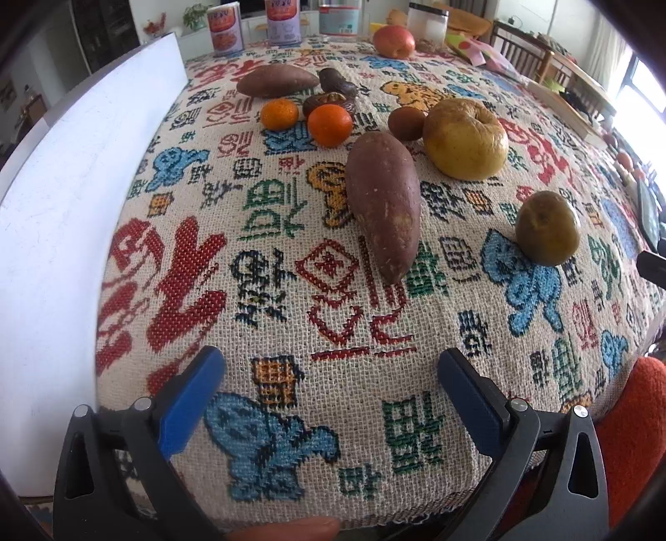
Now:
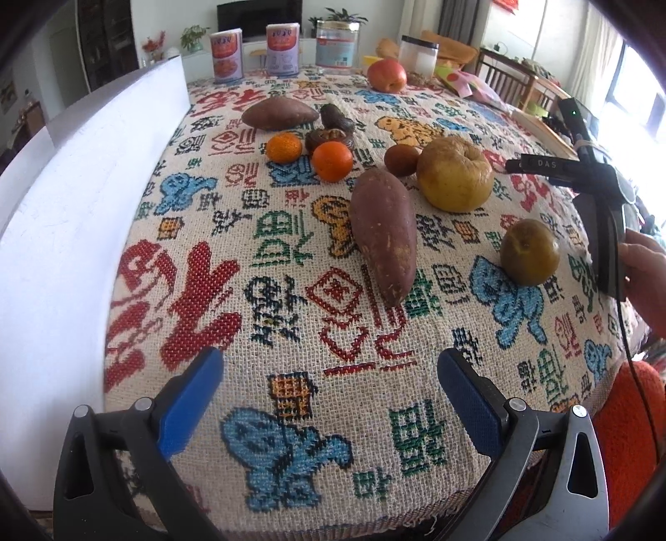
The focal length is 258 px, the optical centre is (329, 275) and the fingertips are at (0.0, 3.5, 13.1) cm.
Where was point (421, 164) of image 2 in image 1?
[427, 126]
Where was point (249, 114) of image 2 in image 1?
[244, 82]
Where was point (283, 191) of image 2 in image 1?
[277, 158]
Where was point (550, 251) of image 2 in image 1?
[570, 228]
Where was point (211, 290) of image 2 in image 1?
[197, 267]
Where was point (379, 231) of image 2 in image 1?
[375, 198]
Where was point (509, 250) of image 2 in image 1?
[525, 224]
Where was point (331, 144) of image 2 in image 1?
[328, 107]
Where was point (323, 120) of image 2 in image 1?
[322, 84]
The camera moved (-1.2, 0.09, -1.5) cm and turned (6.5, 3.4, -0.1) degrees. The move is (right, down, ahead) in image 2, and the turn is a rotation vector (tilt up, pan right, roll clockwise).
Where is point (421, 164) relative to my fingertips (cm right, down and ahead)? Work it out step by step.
Match in image 1: (427, 126)
Lens distortion: too large to triangulate
Estimated depth ≈ 17.6 cm
Right of the camera ≈ 7.1 cm
Down from the camera ≈ -8.6 cm
Offset = (right, down, depth) - fingertips = (7.1, -8.6, 17.6) - (0.0, 3.5, 13.1) = (7.1, -12.1, 4.5) cm
Between the fingers? no
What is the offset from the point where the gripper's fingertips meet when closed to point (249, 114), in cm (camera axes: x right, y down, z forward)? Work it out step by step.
Match in image 1: (244, 82)
Lens distortion: too large to triangulate
Estimated depth ≈ 22.2 cm
Right of the camera ≈ -8.4 cm
Down from the camera ≈ -16.8 cm
Offset = (right, down, depth) - fingertips = (-8.4, -16.8, 22.2) - (0.0, 3.5, 13.1) = (-8.4, -20.3, 9.1) cm
Between the fingers? no
